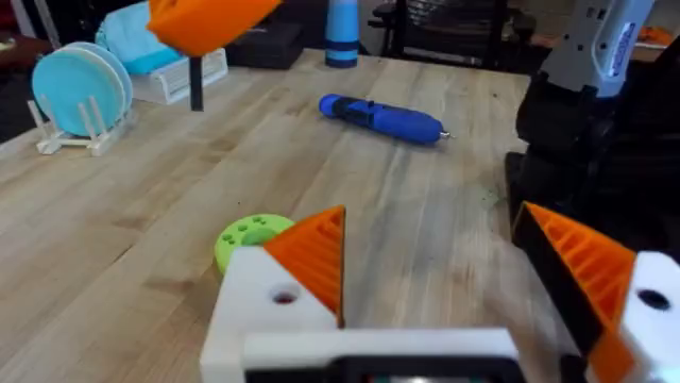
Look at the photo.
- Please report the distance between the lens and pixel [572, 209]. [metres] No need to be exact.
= 0.43
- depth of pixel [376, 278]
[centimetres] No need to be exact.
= 37
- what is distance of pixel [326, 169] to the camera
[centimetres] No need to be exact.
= 53
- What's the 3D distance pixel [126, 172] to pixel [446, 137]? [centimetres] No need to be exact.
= 46
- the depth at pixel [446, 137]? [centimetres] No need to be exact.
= 60
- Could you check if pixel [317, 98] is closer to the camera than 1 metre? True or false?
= true
